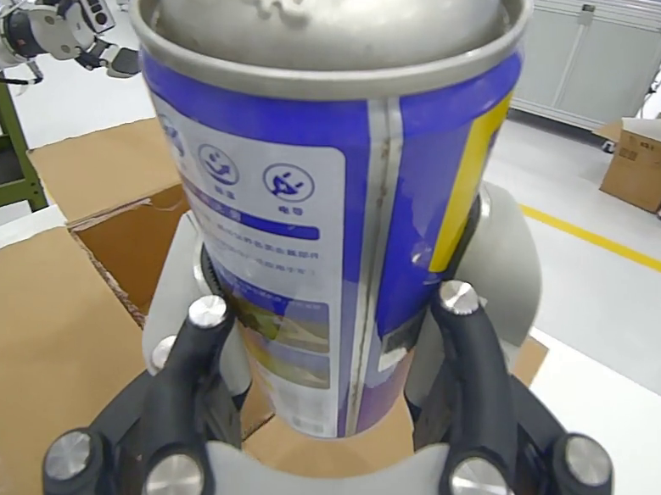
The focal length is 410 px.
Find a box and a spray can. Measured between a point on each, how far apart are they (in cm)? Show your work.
Box: at (651, 149), depth ≈ 194.2 cm
Spray can: at (330, 47), depth ≈ 5.2 cm
Gap in the image plane ≈ 156.0 cm
Depth gap = 194.2 - 5.2 = 189.0 cm
Distance = √(gap in the image plane² + depth gap²) = √(156.0² + 189.0²) = 245.1 cm
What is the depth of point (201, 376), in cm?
7.6
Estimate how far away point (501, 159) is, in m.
2.443
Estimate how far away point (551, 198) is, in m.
2.098
